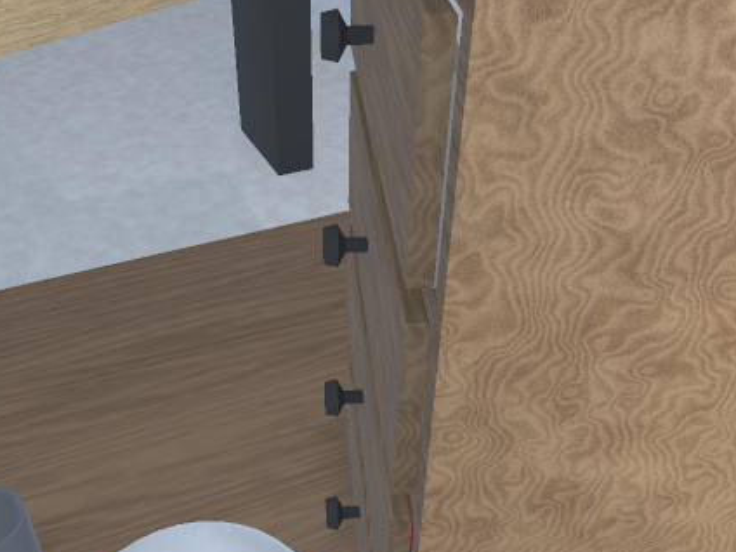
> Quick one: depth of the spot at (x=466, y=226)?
29.0 cm
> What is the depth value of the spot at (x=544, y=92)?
26.4 cm
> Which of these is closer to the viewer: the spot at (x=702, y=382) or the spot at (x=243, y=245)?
the spot at (x=702, y=382)
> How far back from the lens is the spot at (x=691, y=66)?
26.4 cm
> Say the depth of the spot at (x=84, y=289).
103.0 cm
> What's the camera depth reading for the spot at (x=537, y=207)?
28.9 cm
